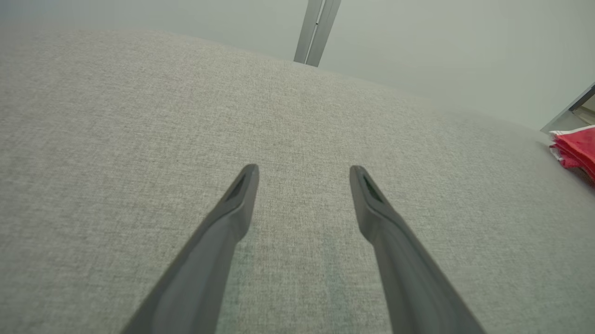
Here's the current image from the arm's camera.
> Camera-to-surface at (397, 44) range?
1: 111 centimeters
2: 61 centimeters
2
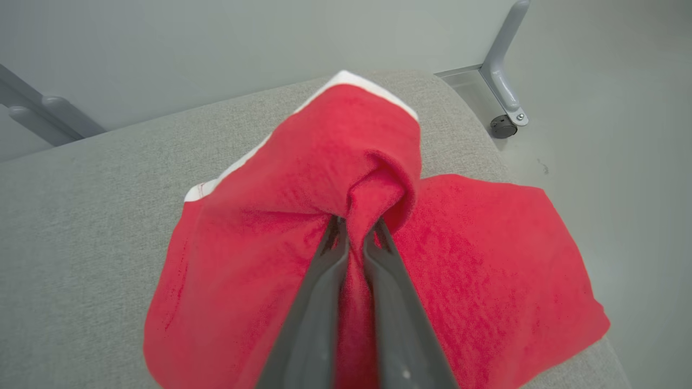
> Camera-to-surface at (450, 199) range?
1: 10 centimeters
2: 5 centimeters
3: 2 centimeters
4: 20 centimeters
4
